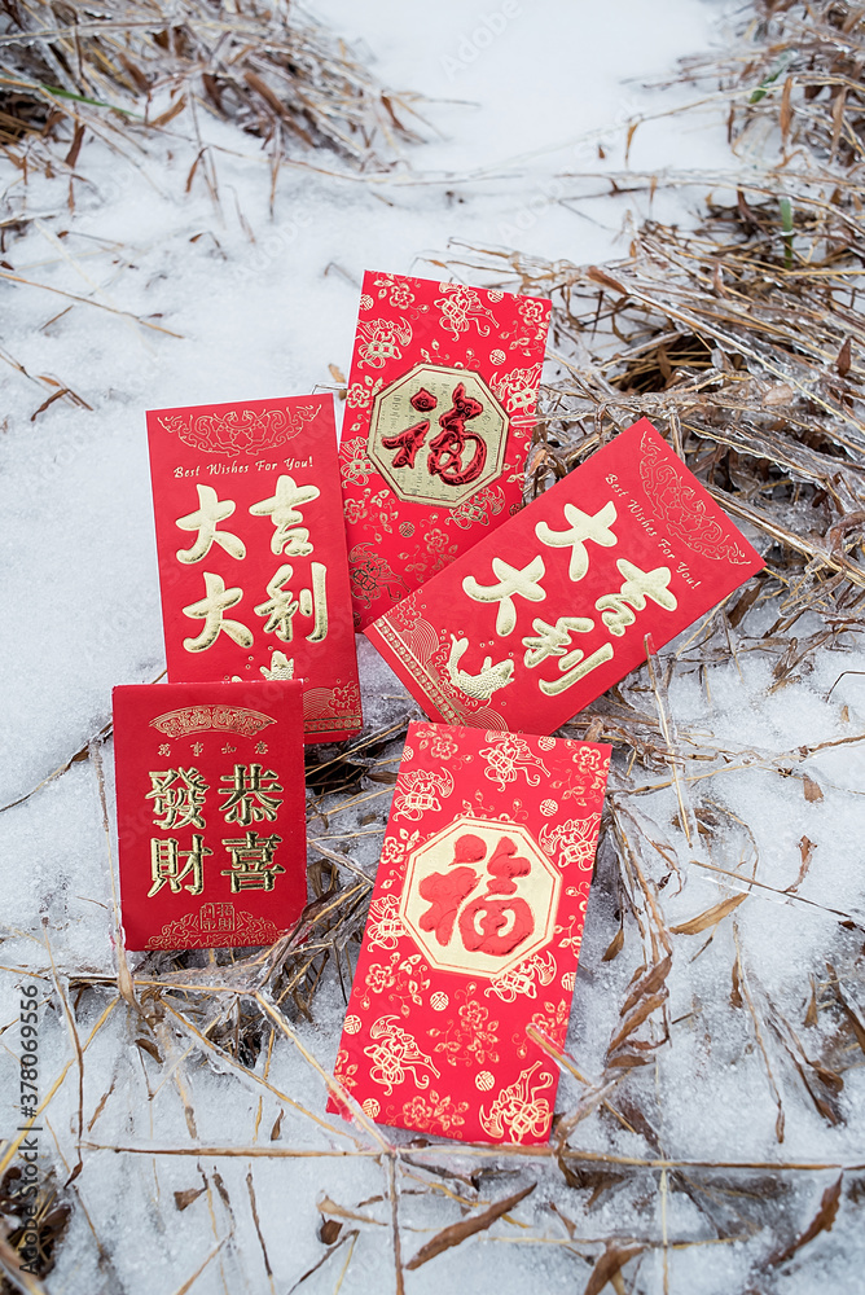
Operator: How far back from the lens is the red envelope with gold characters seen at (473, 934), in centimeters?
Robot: 39 cm
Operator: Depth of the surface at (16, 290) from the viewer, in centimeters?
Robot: 54 cm
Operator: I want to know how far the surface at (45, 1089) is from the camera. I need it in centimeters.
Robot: 39 cm
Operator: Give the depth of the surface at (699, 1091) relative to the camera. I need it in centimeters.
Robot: 38 cm
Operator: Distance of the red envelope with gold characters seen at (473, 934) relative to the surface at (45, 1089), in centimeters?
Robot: 18 cm
